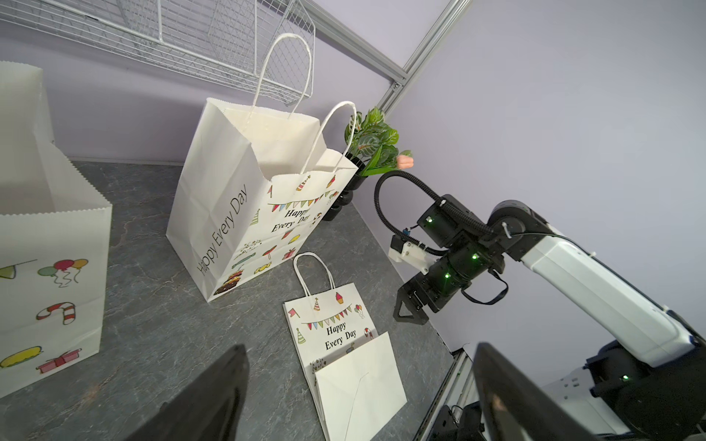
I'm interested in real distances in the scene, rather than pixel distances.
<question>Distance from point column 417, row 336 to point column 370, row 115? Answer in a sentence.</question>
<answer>The distance is about 56.9 cm.</answer>
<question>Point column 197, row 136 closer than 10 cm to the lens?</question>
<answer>no</answer>
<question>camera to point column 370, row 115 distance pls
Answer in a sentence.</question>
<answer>Point column 370, row 115 sits about 62.8 cm away.</answer>
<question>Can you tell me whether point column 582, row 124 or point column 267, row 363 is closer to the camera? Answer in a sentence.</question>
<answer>Point column 267, row 363 is closer.</answer>
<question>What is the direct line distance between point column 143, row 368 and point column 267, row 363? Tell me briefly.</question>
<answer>16.7 cm or so.</answer>
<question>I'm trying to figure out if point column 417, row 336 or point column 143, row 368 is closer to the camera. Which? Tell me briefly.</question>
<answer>Looks like point column 143, row 368.</answer>
